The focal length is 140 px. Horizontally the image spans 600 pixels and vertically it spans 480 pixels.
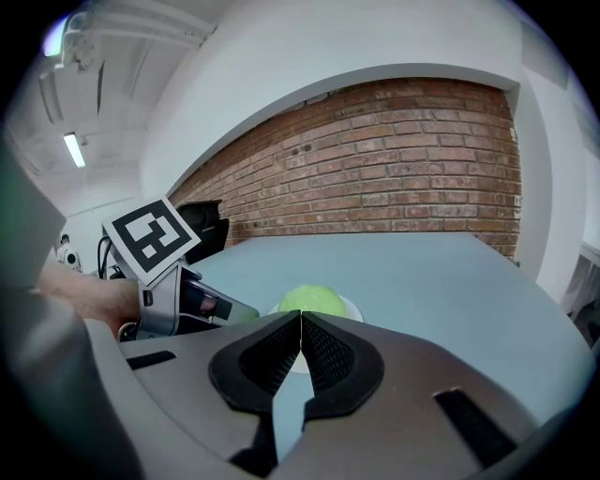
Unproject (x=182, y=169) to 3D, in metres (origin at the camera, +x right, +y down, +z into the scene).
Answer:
(-1.055, -0.622, 0.955)

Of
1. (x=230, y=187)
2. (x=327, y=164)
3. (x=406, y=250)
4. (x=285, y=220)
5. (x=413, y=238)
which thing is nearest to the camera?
(x=406, y=250)

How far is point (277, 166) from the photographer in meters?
0.71

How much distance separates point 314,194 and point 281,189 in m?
0.19

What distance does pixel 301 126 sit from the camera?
0.58m

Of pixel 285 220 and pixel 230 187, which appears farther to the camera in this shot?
pixel 230 187

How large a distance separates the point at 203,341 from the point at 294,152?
76.1 centimetres

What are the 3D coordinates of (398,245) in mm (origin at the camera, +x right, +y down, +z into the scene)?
(323, 19, 418)

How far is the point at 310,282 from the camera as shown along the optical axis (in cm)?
32.1

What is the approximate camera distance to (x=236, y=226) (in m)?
1.00

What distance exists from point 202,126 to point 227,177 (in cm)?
42.7

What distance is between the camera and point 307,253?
49.8 cm

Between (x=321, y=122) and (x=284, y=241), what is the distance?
59.5 centimetres

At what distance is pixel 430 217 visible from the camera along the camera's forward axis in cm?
45.4

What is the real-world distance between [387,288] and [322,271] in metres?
0.16

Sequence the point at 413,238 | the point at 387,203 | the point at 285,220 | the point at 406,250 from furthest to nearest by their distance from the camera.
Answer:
1. the point at 285,220
2. the point at 387,203
3. the point at 413,238
4. the point at 406,250

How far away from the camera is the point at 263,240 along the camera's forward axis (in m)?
0.80

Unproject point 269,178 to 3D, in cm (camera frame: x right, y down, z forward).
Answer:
(-18.1, -34.3, 75.0)

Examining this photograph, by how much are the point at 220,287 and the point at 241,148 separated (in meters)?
0.84

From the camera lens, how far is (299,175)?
0.67 meters

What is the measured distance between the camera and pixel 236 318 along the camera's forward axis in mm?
130

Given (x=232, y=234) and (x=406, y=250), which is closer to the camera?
(x=406, y=250)

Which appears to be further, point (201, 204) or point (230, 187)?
point (230, 187)
